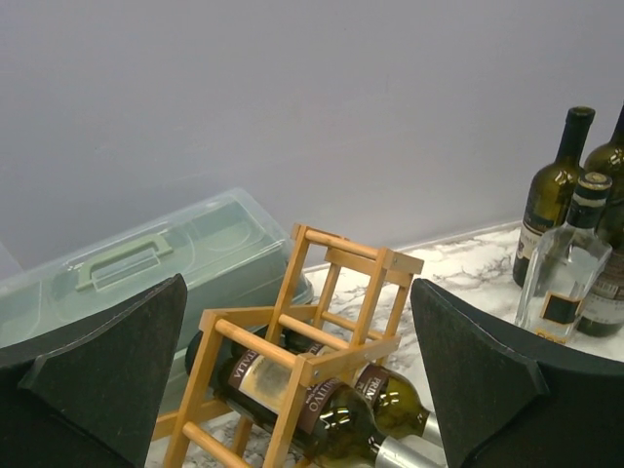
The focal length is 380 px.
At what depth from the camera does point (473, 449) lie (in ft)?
0.302

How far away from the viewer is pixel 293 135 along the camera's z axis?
1.988 feet

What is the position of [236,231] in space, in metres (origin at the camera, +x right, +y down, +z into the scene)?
(-0.108, -0.010, 0.526)

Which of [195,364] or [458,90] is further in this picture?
[458,90]

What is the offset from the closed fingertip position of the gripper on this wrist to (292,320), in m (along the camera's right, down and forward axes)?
(-0.019, 0.074, 0.289)

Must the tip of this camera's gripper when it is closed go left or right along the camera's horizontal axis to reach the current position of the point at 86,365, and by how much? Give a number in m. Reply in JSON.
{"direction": "left", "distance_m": 0.045}

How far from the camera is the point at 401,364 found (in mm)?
561

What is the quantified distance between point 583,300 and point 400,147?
353mm

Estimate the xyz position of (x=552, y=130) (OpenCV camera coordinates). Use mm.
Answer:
(427, -196, 682)

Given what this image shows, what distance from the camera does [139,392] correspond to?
0.364ft

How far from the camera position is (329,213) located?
2.296 ft

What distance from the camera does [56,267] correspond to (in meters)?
0.510

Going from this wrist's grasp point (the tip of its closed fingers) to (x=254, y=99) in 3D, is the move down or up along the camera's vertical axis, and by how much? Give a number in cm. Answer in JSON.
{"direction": "up", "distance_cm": 22.5}

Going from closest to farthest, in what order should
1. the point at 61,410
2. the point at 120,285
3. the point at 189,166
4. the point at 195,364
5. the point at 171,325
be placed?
the point at 61,410 < the point at 171,325 < the point at 195,364 < the point at 120,285 < the point at 189,166

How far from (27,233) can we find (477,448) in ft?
2.404

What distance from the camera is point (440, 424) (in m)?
0.118

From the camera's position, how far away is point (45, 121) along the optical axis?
0.529 metres

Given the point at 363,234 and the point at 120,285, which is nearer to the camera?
the point at 120,285

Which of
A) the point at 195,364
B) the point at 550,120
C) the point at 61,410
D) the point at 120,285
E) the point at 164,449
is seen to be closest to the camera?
the point at 61,410

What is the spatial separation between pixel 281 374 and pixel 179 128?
1.324ft

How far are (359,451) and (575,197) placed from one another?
330 millimetres

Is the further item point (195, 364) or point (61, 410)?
point (195, 364)

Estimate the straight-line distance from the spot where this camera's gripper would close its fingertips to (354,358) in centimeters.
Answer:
25.0

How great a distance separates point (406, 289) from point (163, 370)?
15.55 inches

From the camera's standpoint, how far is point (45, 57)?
488 mm

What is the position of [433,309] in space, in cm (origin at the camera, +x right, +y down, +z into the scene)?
(3.8, 2.3, 12.3)

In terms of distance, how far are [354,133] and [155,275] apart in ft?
1.220
